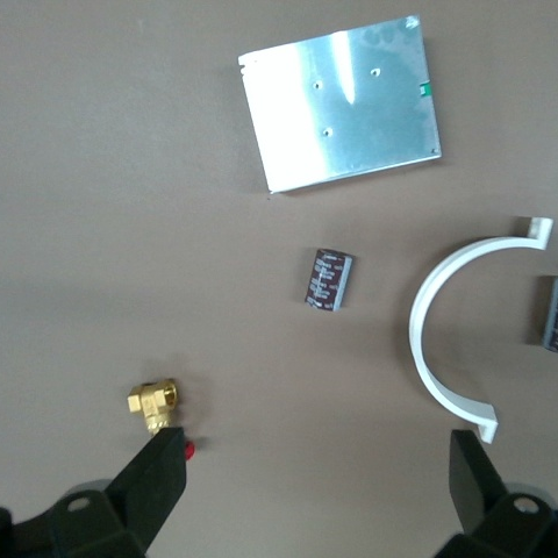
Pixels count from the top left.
Operator: gripper to the white curved strip: go left or go right?
Robot: Right
Operator: What forward advance puts the fingertips level with the white curved strip? No need to be exact.
Robot: Approximately 228 millimetres
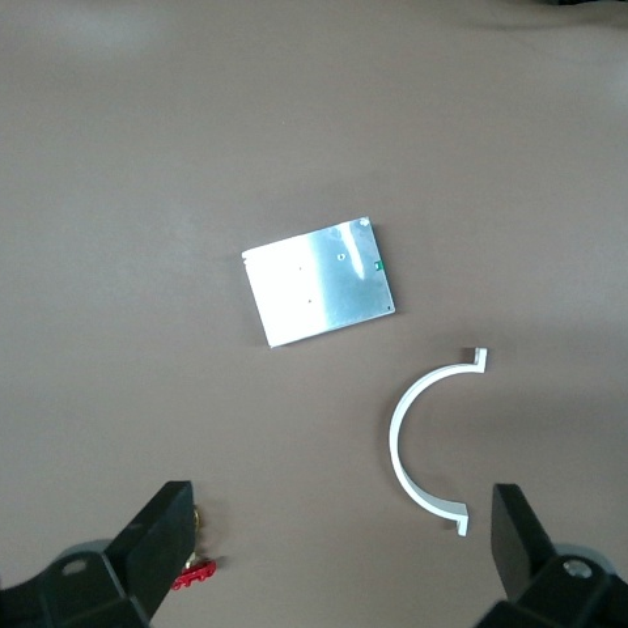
Operator: gripper to the white curved strip: go left or go right?
Robot: Right
Operator: What forward advance puts the fingertips level with the white curved strip? No need to be exact.
Robot: Approximately 358 millimetres
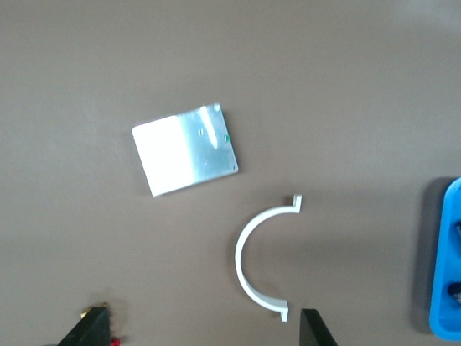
Operator: gripper to the white curved strip: go left or go right?
Robot: Right
Operator: What forward advance puts the fingertips level with the white curved strip? No need to be exact.
Robot: Approximately 340 millimetres
